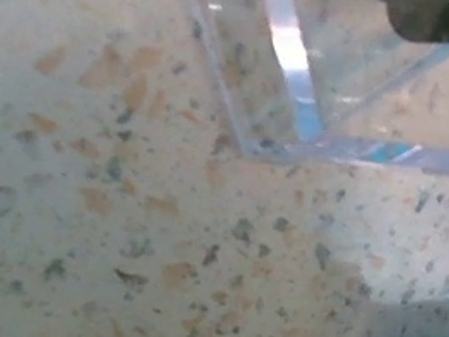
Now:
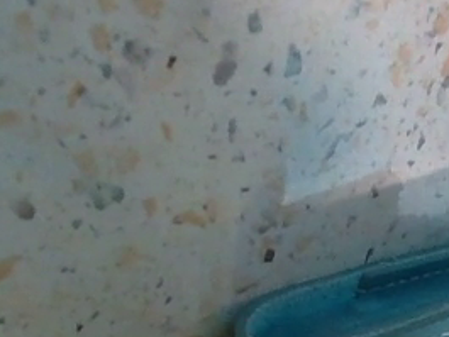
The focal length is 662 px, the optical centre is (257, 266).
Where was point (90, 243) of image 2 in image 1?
out of view
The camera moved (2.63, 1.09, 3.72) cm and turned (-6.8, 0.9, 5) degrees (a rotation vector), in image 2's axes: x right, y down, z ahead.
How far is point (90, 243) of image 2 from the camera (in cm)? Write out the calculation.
In image 1: out of view, so can't triangulate
Depth by eye ≈ 7.0 cm
